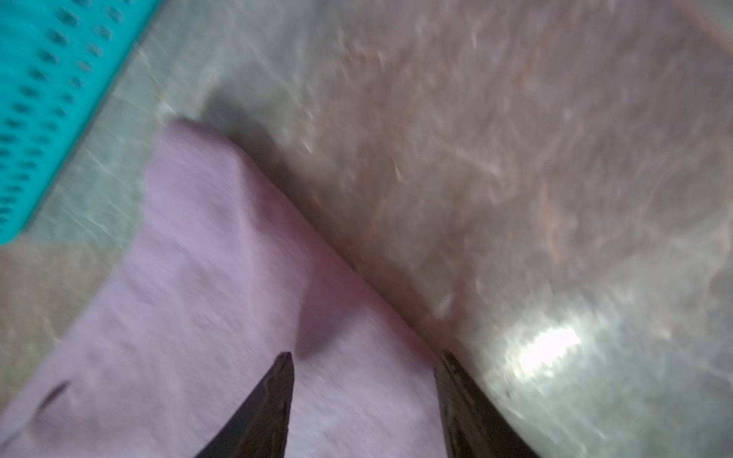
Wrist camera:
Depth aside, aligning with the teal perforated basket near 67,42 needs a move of 14.0 cm to the left and 10.6 cm up.
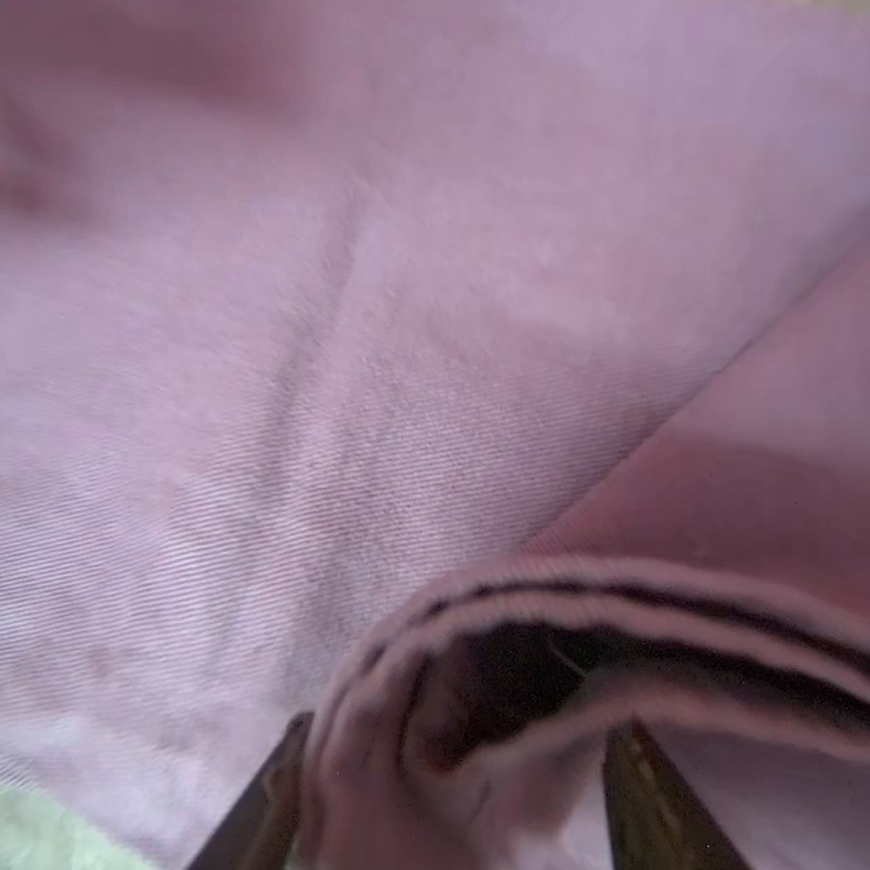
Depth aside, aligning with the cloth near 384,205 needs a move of 2.0 cm to the left and 7.0 cm up.
